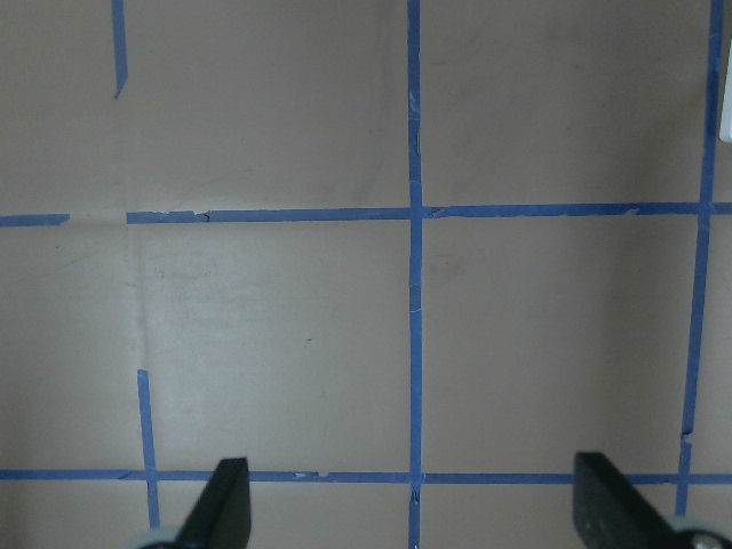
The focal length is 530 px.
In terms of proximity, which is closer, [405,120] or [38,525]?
[405,120]

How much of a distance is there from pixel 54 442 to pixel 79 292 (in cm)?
14.8

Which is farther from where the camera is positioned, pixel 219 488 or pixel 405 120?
pixel 405 120

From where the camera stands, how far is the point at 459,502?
1.595ft

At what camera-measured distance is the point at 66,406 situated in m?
0.49

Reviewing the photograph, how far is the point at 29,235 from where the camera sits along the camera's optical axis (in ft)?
1.54

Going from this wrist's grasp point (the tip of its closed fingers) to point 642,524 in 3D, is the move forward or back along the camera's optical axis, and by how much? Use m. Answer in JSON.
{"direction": "back", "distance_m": 0.050}

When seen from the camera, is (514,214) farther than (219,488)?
Yes

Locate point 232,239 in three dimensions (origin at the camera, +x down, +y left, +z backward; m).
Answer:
(-0.030, 0.117, -0.460)

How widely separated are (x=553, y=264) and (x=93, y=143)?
1.328ft

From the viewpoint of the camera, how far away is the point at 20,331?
1.580 ft

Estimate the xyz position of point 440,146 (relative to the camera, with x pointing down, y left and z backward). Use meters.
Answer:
(-0.106, -0.060, -0.441)

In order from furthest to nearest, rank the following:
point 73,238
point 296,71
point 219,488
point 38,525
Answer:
point 38,525
point 73,238
point 296,71
point 219,488

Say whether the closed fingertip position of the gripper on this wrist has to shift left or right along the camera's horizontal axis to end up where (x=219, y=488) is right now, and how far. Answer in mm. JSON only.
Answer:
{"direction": "left", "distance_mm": 47}

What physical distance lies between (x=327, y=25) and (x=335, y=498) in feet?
1.35

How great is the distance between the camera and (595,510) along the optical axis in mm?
131

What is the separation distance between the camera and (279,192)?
452mm

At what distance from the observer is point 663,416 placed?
46.5 centimetres

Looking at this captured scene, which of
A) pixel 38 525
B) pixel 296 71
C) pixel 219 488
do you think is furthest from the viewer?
pixel 38 525

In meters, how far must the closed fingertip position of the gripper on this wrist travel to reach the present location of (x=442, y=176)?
0.32

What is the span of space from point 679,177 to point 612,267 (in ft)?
0.29

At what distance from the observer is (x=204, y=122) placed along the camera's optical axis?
447 mm

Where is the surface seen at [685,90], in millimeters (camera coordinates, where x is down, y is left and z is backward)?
(-147, -255, -425)

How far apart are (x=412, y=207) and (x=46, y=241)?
1.060ft

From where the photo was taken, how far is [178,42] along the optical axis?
0.44 meters

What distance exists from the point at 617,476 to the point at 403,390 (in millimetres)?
350

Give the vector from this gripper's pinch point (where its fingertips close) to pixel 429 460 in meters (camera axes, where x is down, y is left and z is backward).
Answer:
(0.111, -0.044, -0.321)
